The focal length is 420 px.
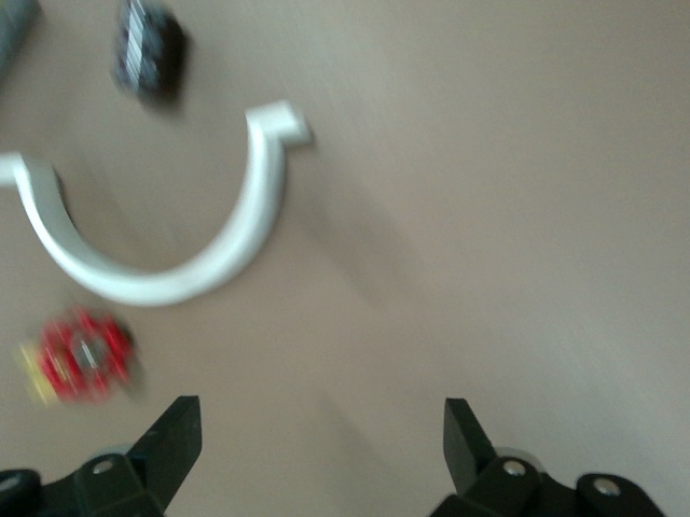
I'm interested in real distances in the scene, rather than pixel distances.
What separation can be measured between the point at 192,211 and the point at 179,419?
0.16 meters

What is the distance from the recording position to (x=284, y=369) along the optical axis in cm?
25.9

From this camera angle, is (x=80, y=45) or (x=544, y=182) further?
(x=80, y=45)

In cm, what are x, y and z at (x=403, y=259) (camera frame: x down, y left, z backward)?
(-0.2, -3.2, -23.9)

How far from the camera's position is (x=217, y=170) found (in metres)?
0.25

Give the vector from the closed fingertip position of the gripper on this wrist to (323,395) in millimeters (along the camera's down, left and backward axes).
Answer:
(19, 5, -92)

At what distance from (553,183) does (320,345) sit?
15.9 cm

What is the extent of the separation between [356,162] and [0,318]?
27.4 centimetres

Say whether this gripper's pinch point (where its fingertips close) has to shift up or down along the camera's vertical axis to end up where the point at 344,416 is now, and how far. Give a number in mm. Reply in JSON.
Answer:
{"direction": "down", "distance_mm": 31}

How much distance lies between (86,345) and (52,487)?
0.549ft

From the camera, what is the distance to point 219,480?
0.28 meters

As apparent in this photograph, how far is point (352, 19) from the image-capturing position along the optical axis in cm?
23.0

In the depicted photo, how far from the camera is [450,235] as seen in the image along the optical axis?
0.23 metres

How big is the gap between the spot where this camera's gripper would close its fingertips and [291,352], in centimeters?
9.6

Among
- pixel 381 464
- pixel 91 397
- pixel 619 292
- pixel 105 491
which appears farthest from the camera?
pixel 91 397

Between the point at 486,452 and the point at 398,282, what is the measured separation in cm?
13.2

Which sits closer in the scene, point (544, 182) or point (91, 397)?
point (544, 182)

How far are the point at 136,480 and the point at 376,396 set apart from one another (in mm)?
169

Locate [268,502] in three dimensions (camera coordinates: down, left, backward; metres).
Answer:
(0.156, 0.052, -0.270)

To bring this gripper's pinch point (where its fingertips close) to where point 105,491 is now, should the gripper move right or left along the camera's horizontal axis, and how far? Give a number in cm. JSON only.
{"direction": "left", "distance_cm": 4.5}

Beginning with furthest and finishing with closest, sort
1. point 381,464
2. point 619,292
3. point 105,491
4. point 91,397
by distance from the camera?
point 91,397 → point 381,464 → point 619,292 → point 105,491

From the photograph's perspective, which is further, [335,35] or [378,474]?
[378,474]

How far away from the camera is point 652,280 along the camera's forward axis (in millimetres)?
217

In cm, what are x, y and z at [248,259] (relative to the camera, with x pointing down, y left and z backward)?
(-0.3, 6.1, -25.4)

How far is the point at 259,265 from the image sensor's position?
0.25m

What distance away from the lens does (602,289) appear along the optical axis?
222 millimetres

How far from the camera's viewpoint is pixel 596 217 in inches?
8.62
